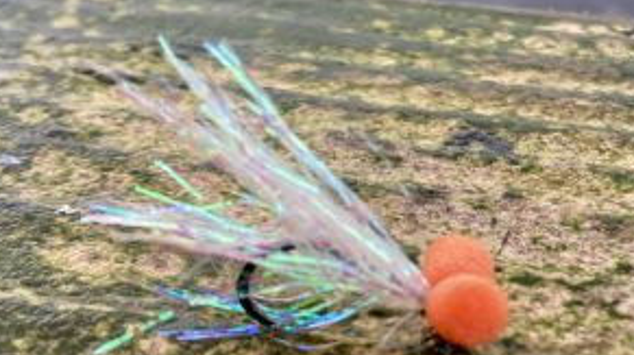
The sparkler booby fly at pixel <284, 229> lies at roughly seventeen centimetres from the camera.
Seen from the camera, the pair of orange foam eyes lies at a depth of sixteen centimetres.
